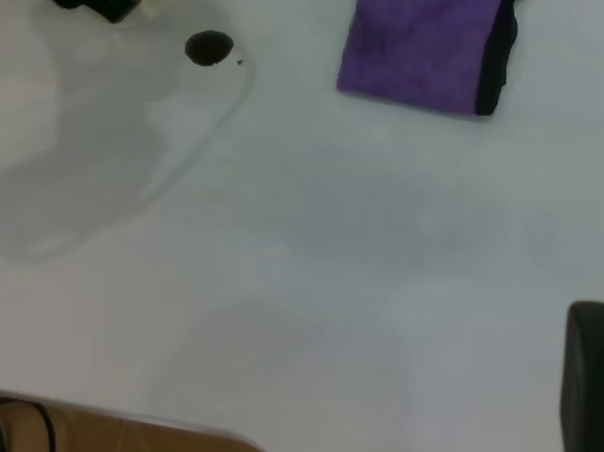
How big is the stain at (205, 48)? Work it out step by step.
Real size ≈ 3.4 cm
Opposite edges: (185, 48), (232, 48)
Size in pixels = 232 − 185 = 47 px
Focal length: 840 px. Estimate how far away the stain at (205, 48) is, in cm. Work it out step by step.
Distance = focal length × real size / size in pixels = 840 × 3.4 / 47 = 60.8 cm
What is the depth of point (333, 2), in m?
0.615
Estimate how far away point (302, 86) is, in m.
0.576
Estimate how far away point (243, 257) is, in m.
0.511
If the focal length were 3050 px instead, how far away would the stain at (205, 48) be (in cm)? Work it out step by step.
Distance = focal length × real size / size in pixels = 3050 × 3.4 / 47 = 220.6 cm
